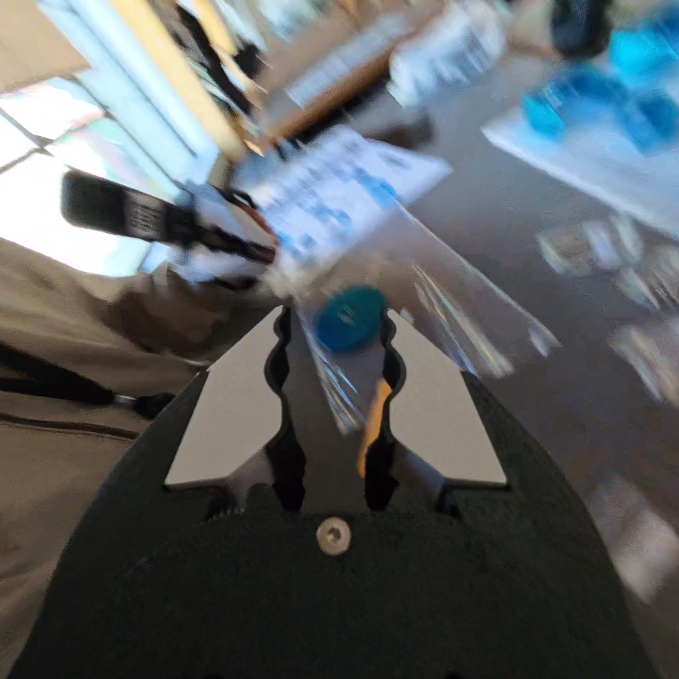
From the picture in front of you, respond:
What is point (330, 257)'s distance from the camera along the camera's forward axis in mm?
381

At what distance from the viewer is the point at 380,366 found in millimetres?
250

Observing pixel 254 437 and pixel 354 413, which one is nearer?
pixel 254 437

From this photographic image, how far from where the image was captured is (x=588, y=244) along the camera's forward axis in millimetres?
219

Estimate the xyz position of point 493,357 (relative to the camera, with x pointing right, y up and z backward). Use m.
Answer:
(0.113, -0.013, -0.209)

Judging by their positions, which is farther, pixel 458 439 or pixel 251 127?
pixel 251 127

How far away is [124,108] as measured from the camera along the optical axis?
312.8cm

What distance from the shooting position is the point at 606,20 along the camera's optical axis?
388 millimetres

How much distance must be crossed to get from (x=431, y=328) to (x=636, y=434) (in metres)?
0.14

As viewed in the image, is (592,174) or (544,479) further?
(592,174)

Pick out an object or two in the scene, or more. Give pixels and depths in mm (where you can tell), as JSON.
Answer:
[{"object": "clear plastic bag", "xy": [459, 294]}, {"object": "printed sheet", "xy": [330, 198], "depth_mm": 475}]

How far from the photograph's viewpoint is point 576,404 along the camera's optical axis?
0.17 metres

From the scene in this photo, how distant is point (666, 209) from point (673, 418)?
0.16 m

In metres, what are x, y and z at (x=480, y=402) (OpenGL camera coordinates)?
(0.040, -0.018, -0.081)

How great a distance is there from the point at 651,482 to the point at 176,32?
19.298 feet

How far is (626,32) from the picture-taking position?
0.31 m

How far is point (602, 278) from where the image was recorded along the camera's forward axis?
0.669 feet

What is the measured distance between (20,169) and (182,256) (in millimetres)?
2651
